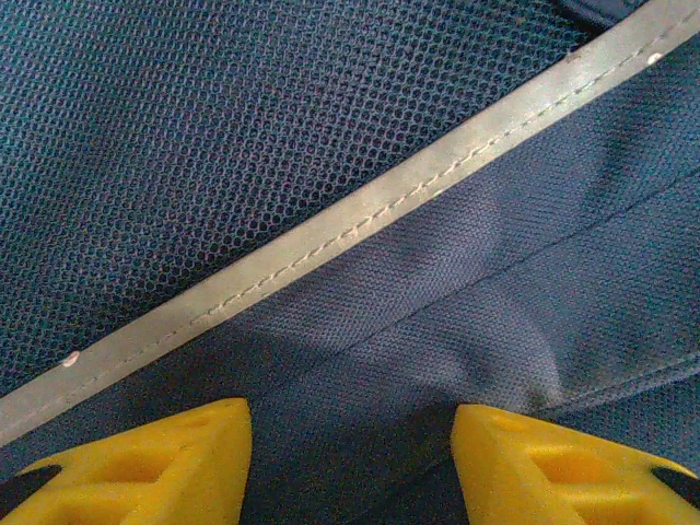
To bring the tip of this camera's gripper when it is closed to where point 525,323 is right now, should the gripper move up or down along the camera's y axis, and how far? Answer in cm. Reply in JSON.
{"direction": "up", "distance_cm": 2.2}

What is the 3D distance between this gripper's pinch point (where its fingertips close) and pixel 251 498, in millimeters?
31

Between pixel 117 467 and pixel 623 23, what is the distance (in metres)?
0.126

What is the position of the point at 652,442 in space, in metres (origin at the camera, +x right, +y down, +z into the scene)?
(0.065, 0.038, 0.091)

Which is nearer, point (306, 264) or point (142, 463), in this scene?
point (142, 463)

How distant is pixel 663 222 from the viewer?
9.1cm

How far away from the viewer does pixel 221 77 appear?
101mm

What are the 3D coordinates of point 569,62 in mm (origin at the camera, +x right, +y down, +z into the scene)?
(47, -43, 91)

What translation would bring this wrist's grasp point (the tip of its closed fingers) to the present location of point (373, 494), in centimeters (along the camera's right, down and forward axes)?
(0.4, 1.6, 0.0)

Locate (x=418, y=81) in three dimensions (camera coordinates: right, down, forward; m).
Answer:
(0.016, -0.040, 0.095)

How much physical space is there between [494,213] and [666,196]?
0.121 ft

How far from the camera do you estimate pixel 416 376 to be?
9.2 cm

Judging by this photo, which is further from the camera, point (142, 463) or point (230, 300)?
point (230, 300)

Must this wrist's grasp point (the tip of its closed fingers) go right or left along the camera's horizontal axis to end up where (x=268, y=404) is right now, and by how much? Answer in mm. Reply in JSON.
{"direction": "left", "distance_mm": 19}

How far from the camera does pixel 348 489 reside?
3.75 inches

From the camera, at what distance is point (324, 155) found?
0.318 ft

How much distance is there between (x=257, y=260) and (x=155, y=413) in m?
0.046

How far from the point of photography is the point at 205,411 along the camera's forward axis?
82 mm

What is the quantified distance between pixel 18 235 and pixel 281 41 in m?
0.080

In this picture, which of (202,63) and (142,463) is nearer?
(142,463)

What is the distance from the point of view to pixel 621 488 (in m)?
0.060

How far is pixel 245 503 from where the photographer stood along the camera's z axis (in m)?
0.099

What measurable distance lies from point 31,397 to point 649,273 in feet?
0.480

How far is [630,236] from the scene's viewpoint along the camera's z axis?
0.302ft

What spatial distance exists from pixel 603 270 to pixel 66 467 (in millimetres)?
105
